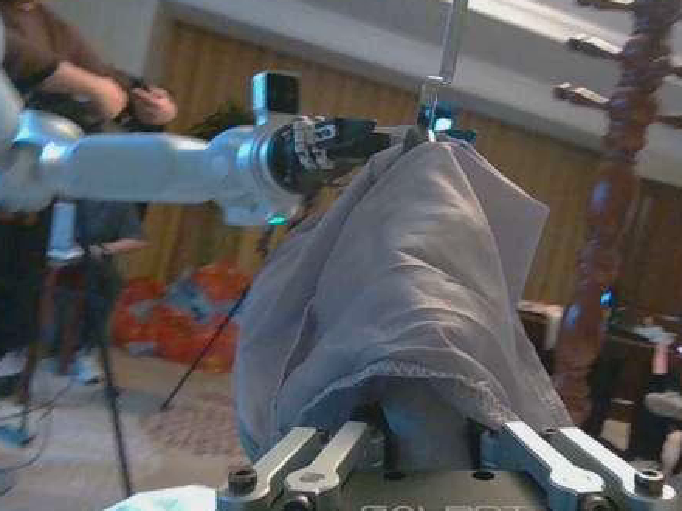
From where the picture was taken, the point at (617, 192) is about 1.01 meters away.
The z-distance from the camera to the point at (640, 395) is 3.62 meters.
The photo places the point at (202, 53) at a depth of 4.94 meters.
The photo places the point at (485, 82) at a depth of 4.63 meters.
The camera is separated from the point at (673, 277) by 4.79 meters.
From the point at (617, 192) to the point at (202, 53) it is 4.48 meters.
The range from the camera to the point at (37, 457) is 2.13 meters.
